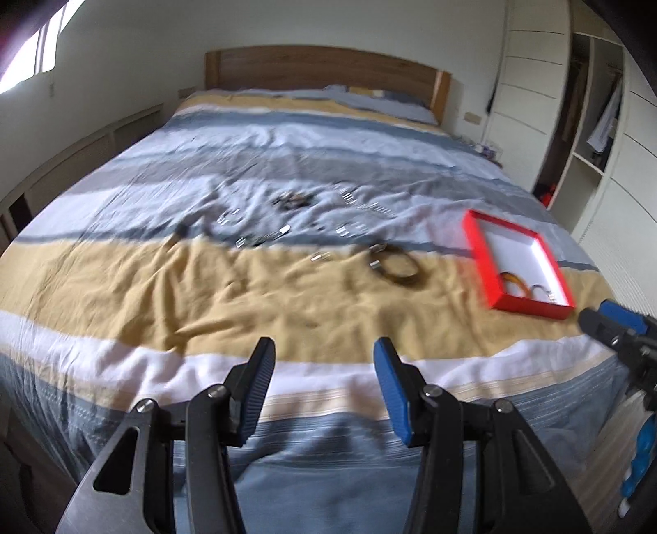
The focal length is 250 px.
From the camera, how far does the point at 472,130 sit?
65.52 inches

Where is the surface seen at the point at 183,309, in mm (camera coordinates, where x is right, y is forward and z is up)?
(-153, 240, -36)

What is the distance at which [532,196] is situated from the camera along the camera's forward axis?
0.676 metres

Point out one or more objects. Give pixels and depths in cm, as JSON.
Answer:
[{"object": "bed", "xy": [123, 288], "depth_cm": 24.7}]

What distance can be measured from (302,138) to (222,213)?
49.8cm

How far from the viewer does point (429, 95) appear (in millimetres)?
1447

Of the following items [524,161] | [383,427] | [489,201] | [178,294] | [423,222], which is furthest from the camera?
[524,161]

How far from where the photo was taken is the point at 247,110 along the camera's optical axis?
3.578 feet

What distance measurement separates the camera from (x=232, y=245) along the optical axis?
0.325 metres

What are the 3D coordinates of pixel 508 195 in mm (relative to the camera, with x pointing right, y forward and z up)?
(593, 627, 262)

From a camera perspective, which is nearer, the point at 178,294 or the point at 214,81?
the point at 178,294

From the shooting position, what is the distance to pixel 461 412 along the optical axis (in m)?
0.062

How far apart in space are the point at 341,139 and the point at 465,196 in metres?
0.463

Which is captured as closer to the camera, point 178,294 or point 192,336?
point 192,336

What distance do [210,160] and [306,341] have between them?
54.0cm

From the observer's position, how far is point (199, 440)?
52 millimetres

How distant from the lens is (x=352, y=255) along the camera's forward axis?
0.332 m

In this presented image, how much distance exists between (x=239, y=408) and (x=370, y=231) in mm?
338
